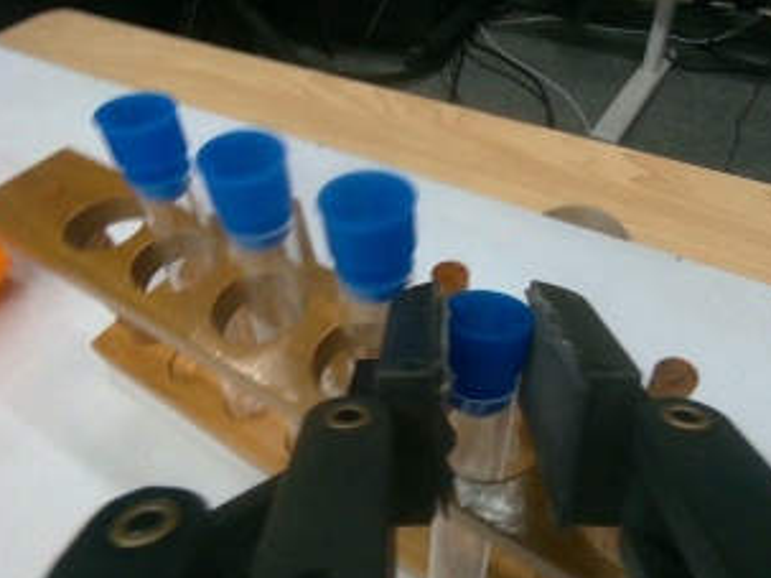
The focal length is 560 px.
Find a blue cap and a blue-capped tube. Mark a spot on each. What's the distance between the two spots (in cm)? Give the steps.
Blue cap: pixel (367, 197), depth ≈ 7.9 cm
Blue-capped tube: pixel (136, 118), depth ≈ 11.3 cm
Offset in the image plane ≈ 5.6 cm
Depth offset = 11.3 − 7.9 = 3.4 cm
Distance = √(offset in the image plane² + depth offset²) = √(5.6² + 3.4²) = 6.6 cm
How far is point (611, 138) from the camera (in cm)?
130.5
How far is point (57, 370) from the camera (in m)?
0.227
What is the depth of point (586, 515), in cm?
7.7
